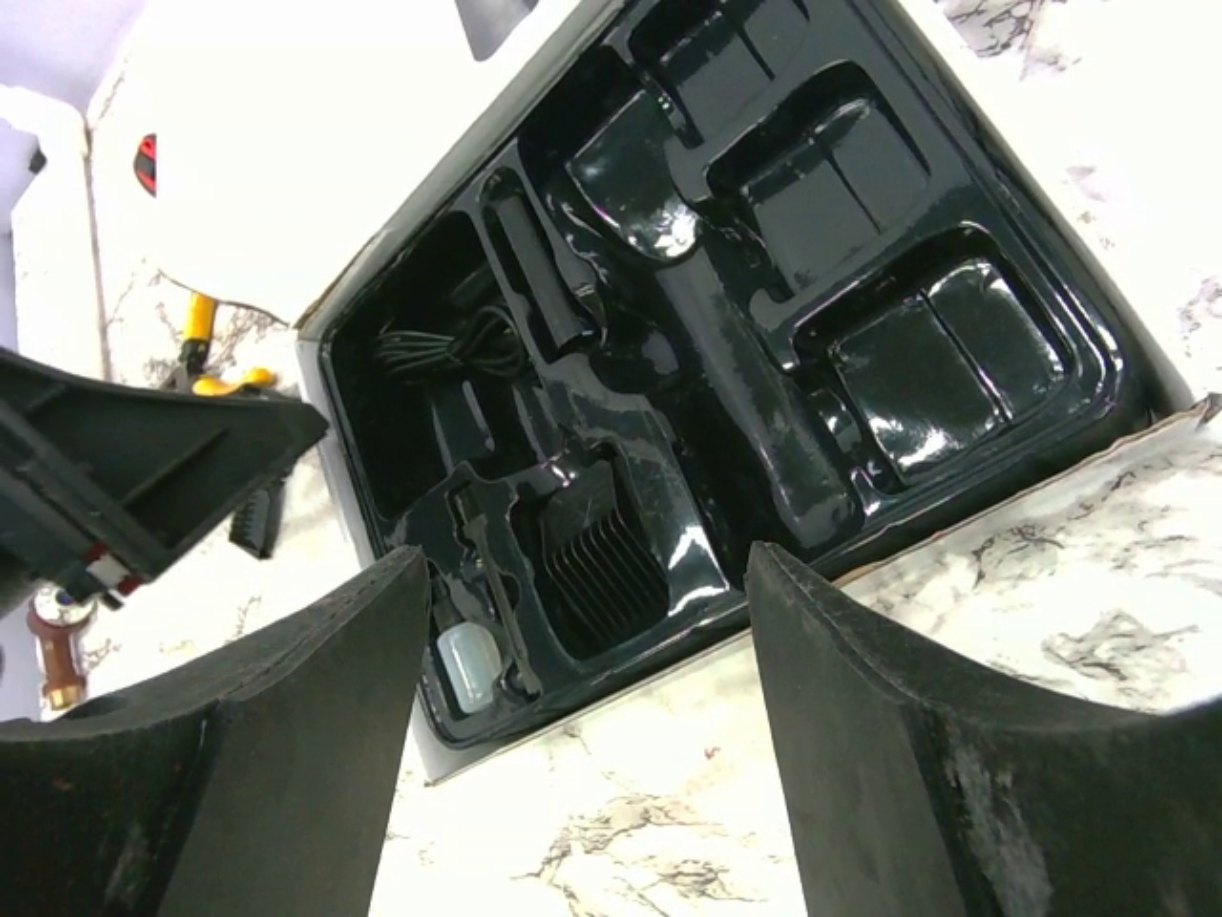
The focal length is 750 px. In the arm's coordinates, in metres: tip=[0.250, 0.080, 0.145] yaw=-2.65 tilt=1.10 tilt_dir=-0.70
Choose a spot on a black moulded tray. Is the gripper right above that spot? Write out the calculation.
Black moulded tray: pixel (812, 333)
Going straight down, the gripper lands at: (764, 552)
Gap right in the image ≈ 0.017 m
Gap up in the image ≈ 0.060 m
Image right, in the arm's axes = (cos(yaw), sin(yaw)) = (cos(-2.65), sin(-2.65)) = (-0.882, -0.472)
Image up, in the arm's axes = (-sin(yaw), cos(yaw)) = (0.472, -0.882)
Move = gap right × image right + gap up × image up = 0.017 × (-0.882, -0.472) + 0.060 × (0.472, -0.882) = (0.013, -0.061) m
New position = tip + move = (0.250, 0.080) + (0.013, -0.061) = (0.263, 0.019) m
Length of the move = √(0.013² + (-0.061)²) = 0.062 m
Lined up (within 0.02 m)? 0.062 ≥ 0.02, so no
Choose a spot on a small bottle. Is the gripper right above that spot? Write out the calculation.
Small bottle: pixel (468, 650)
Going straight down, the gripper lands at: (764, 552)
Gap right in the image ≈ -0.119 m
Gap up in the image ≈ -0.036 m
Image right, in the arm's axes = (cos(yaw), sin(yaw)) = (cos(-2.65), sin(-2.65)) = (-0.882, -0.472)
Image up, in the arm's axes = (-sin(yaw), cos(yaw)) = (0.472, -0.882)
Move = gap right × image right + gap up × image up = -0.119 × (-0.882, -0.472) + (-0.036) × (0.472, -0.882) = (0.088, 0.088) m
New position = tip + move = (0.250, 0.080) + (0.088, 0.088) = (0.338, 0.168) m
Length of the move = √(0.088² + 0.088²) = 0.124 m
Lined up (within 0.02 m)? 0.124 ≥ 0.02, so no
